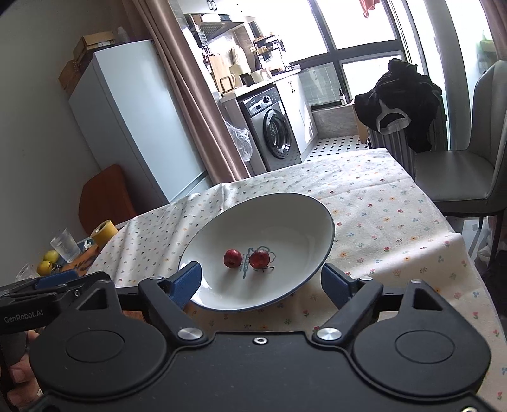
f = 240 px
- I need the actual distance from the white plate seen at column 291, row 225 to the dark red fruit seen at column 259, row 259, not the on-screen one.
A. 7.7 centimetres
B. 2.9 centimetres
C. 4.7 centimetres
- A
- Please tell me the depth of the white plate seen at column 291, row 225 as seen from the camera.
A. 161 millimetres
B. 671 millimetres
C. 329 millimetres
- C
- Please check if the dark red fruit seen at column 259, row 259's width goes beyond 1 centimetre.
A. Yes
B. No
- A
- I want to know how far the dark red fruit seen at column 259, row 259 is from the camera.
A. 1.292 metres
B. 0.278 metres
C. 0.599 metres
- B
